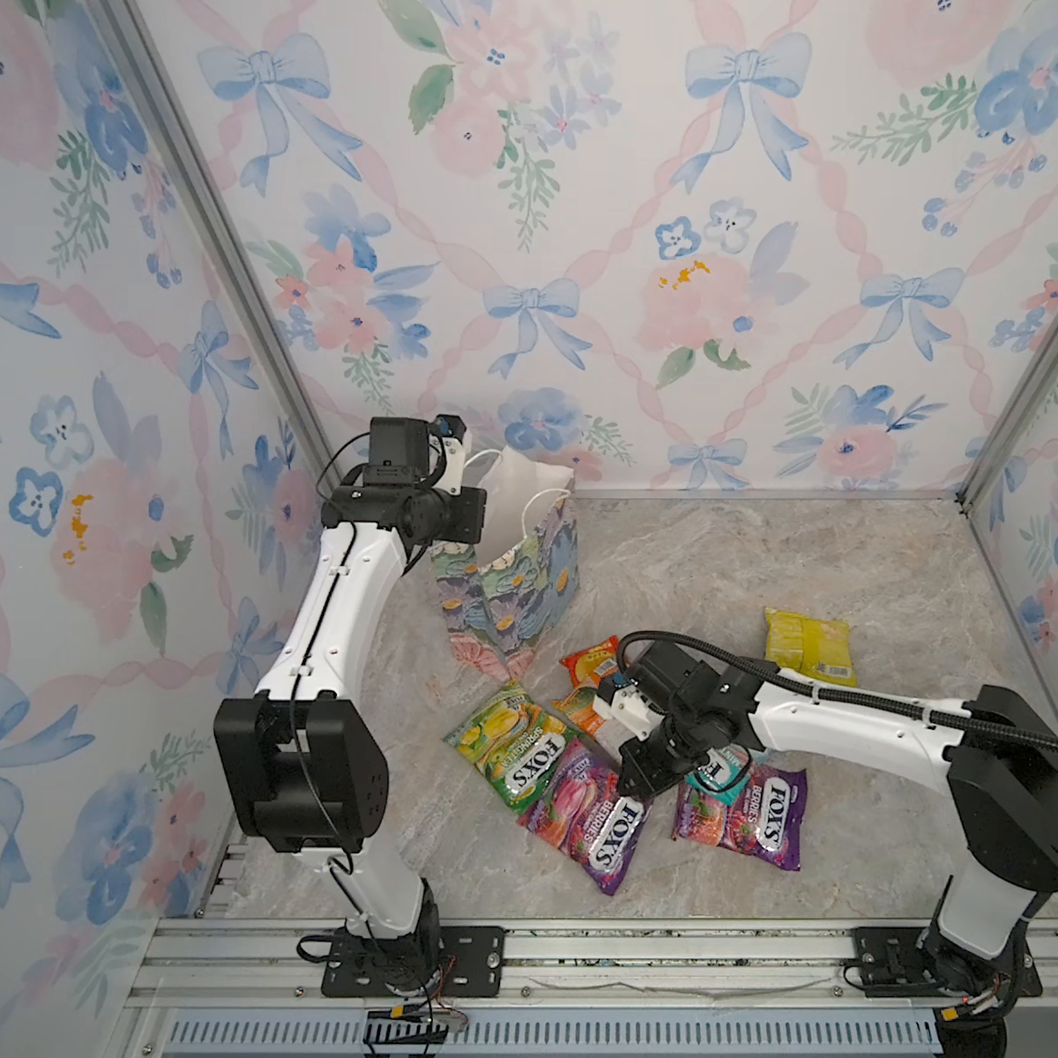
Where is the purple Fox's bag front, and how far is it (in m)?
(766, 817), 0.832 m
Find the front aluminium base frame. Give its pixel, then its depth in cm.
(572, 987), 74.6 cm
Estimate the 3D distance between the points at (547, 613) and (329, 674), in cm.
49.8
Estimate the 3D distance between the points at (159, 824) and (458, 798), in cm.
34.0
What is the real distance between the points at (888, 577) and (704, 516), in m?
0.333
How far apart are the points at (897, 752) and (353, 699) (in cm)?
41.5
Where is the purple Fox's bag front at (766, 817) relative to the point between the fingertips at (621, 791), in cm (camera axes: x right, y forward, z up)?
18.4, 1.7, -3.9
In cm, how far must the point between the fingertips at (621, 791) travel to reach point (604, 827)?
4.6
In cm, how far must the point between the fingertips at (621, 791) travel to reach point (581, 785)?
5.0
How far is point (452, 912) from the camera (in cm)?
79.5
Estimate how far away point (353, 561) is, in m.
0.554
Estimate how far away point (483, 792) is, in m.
0.880
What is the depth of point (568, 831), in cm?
81.6
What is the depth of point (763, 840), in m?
0.818
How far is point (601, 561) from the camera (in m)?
1.137
